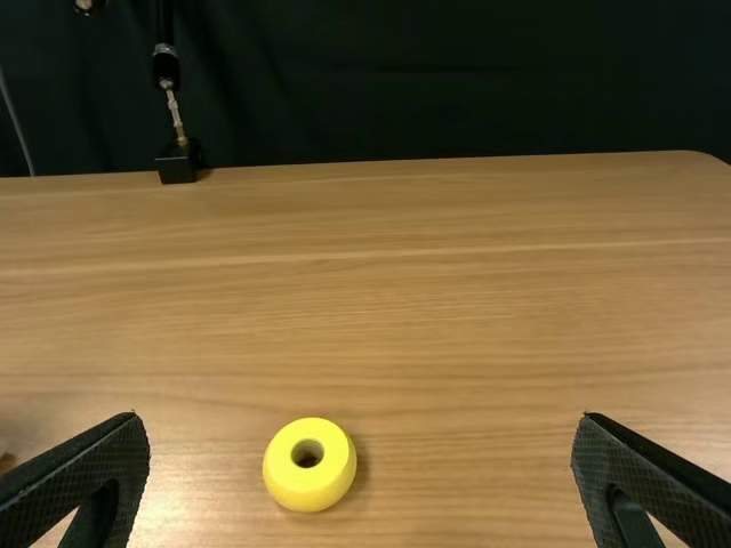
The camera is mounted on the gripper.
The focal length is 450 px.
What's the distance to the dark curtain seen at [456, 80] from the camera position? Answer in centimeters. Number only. 64.6
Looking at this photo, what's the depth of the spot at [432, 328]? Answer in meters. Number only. 0.334
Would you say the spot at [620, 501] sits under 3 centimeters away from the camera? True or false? false
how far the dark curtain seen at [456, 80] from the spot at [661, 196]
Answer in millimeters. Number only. 319
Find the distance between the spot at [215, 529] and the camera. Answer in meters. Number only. 0.220
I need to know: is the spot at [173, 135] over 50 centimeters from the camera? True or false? true
